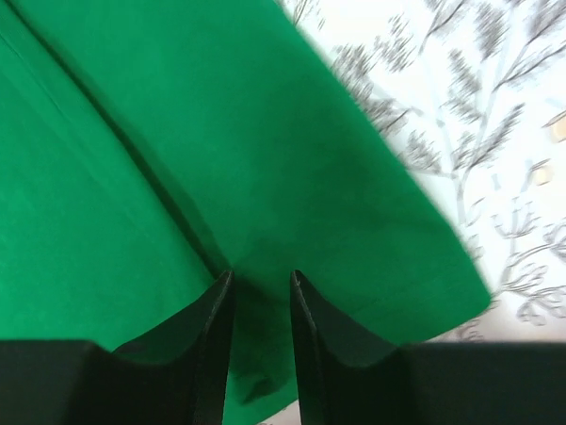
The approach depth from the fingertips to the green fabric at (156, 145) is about 3.9 cm.
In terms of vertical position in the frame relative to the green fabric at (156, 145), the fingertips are further down.
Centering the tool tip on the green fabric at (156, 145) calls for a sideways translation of 4.2 cm left.
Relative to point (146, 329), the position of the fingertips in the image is higher.
